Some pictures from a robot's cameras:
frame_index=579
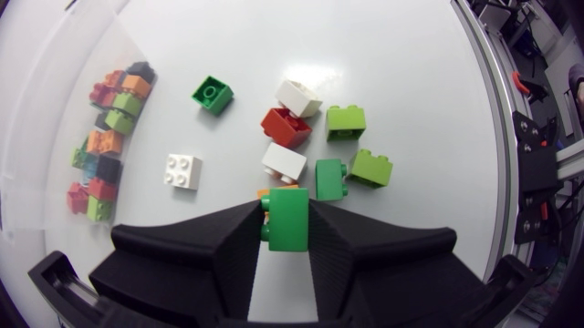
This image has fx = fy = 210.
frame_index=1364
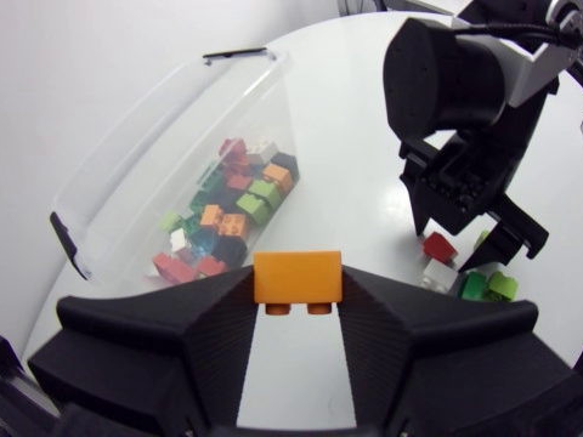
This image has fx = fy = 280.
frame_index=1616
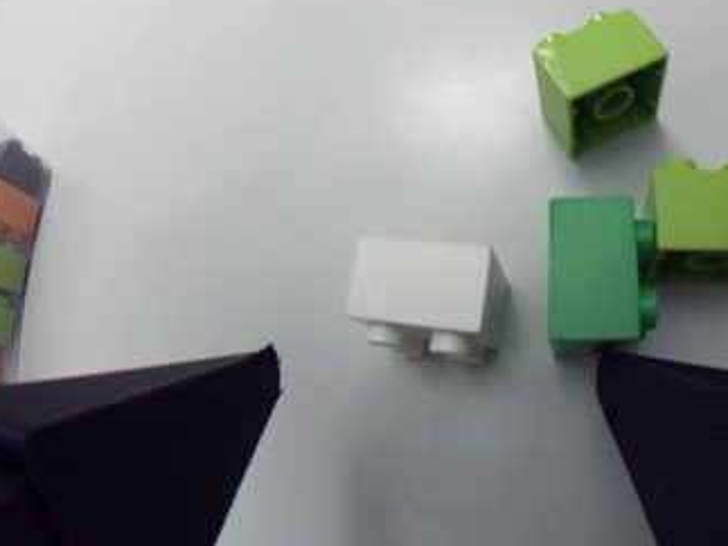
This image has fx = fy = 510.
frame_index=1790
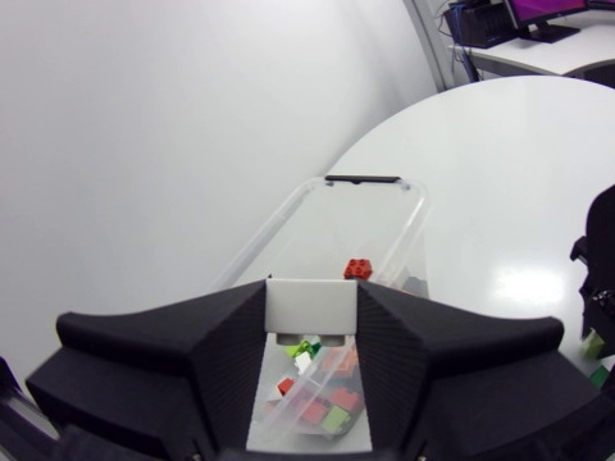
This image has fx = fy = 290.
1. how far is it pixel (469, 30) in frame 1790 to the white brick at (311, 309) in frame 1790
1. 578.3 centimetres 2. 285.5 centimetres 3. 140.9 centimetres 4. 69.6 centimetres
3
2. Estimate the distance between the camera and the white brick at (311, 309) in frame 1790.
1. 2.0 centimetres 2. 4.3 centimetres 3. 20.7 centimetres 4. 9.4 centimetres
4
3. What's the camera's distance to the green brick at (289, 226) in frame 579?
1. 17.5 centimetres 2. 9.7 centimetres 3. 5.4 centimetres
2
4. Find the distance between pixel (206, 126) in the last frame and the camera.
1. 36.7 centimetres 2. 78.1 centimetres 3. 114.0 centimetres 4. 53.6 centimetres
4
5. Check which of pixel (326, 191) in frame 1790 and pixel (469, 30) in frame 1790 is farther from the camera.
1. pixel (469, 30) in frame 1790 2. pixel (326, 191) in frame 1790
1
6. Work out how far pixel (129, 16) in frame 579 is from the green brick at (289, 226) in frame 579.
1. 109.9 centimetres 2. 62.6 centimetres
2
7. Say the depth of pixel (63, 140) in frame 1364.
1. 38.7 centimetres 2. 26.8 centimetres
1
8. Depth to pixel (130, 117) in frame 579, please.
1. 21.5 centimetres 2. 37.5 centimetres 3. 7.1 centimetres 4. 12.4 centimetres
1
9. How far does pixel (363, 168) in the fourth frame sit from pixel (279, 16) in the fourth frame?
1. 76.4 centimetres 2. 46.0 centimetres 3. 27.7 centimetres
2
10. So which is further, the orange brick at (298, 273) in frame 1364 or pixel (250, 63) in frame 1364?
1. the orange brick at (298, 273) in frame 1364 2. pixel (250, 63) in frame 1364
2
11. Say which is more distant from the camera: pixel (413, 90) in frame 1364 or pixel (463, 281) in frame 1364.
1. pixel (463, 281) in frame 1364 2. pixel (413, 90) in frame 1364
1
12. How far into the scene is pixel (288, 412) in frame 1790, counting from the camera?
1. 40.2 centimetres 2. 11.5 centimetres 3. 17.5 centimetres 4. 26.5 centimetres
3
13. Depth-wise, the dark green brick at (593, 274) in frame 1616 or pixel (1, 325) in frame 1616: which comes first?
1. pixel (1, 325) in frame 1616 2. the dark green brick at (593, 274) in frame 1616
2
